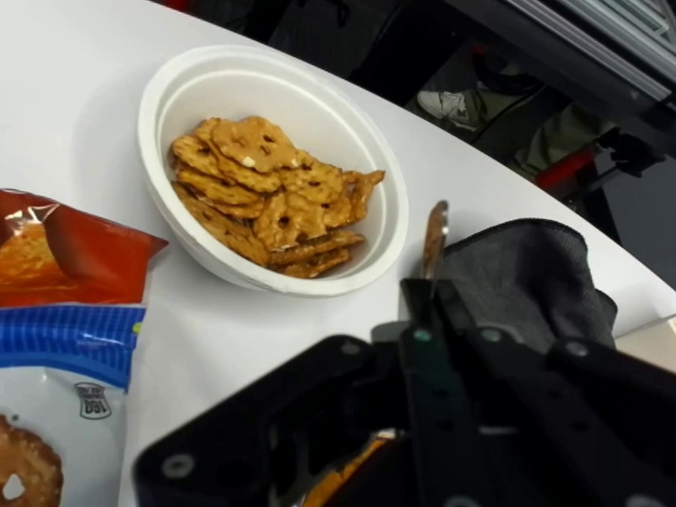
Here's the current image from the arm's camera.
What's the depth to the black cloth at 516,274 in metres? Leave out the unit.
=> 0.392
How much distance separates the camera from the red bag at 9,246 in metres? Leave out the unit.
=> 0.210
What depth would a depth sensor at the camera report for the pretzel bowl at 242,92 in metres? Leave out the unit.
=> 0.303
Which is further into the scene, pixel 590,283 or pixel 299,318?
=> pixel 590,283
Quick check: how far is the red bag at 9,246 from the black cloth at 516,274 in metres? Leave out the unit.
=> 0.325
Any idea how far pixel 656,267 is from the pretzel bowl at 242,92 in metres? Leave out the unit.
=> 1.910
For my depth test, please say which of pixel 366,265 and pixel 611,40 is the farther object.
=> pixel 611,40
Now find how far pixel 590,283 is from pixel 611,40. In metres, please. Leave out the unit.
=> 0.257
